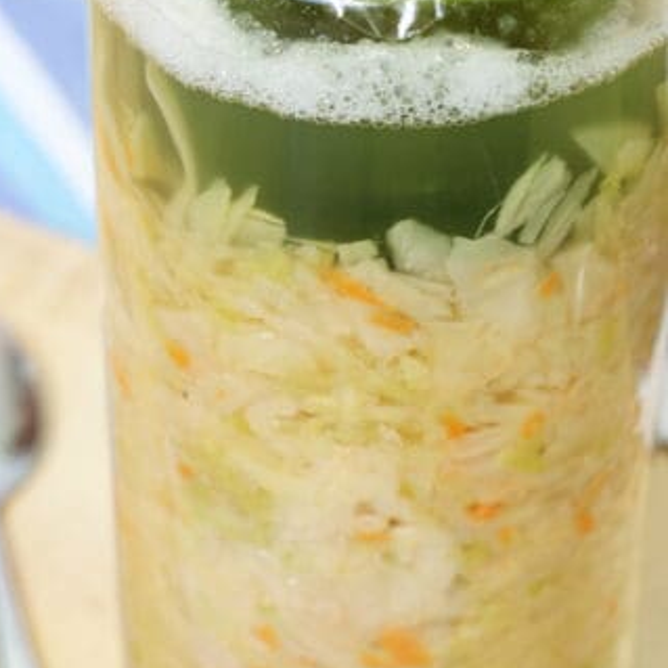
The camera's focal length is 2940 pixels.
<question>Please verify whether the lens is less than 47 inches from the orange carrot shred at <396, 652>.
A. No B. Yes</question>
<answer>B. Yes</answer>
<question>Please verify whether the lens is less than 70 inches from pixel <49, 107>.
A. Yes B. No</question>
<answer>A. Yes</answer>
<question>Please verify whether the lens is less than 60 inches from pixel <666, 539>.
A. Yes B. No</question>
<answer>A. Yes</answer>
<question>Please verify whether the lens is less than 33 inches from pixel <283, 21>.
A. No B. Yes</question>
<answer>B. Yes</answer>
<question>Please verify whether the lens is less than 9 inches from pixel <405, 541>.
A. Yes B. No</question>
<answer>B. No</answer>
